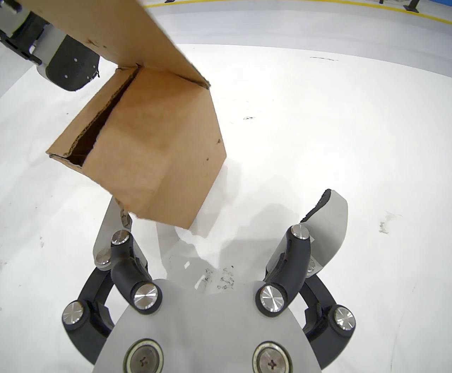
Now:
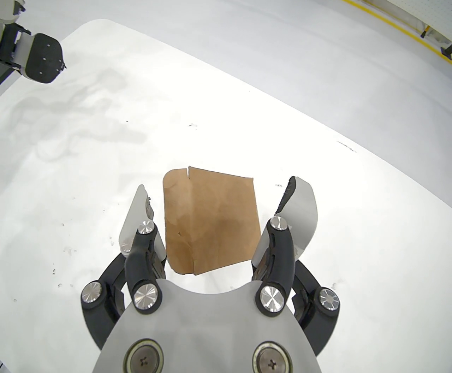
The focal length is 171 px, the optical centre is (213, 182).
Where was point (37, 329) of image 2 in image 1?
out of view
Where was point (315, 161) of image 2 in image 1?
[288, 83]
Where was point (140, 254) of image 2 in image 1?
on the gripper
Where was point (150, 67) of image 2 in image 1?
hidden
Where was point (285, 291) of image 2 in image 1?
on the gripper
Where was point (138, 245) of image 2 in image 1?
on the gripper
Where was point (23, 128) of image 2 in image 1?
out of view
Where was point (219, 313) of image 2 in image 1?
on the gripper
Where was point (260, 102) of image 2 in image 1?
[207, 53]
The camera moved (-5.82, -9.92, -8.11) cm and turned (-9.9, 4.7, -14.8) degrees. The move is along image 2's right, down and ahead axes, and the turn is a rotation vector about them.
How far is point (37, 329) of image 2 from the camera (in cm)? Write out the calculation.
Match in image 1: out of view, so can't triangulate
Depth ≈ 21.2 cm
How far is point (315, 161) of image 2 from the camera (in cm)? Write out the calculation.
Match in image 1: (288, 83)
Lens distortion: too large to triangulate
Depth ≈ 27.7 cm
